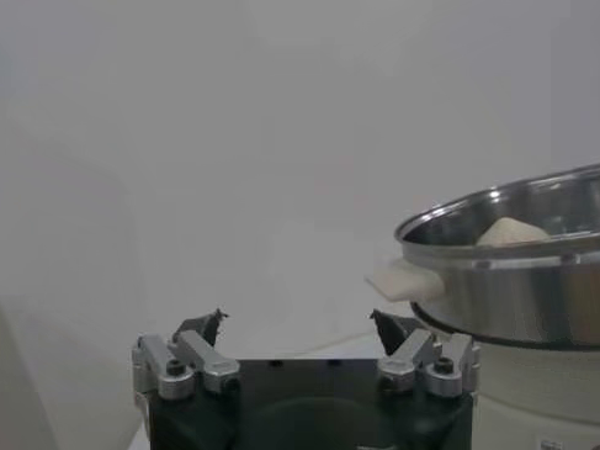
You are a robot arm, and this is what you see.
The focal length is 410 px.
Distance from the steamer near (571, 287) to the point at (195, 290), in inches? The segment joining the point at (195, 290) and the steamer near (571, 287) has a length of 22.7 inches.
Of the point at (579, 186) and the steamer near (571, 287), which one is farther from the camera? Between the steamer near (571, 287) and the point at (579, 186), the greater distance from the camera belongs to the point at (579, 186).
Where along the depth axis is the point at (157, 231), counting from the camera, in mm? The point at (157, 231) has a depth from the camera of 694 millimetres.
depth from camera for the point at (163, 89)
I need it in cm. From where the picture was taken, the point at (163, 89) is about 67.4 centimetres away.
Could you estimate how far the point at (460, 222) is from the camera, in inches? Measured from the camera, the point at (460, 222) is 19.1 inches away.
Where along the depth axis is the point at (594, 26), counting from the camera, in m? In camera coordinates, the point at (594, 26) has a depth of 0.735 metres.
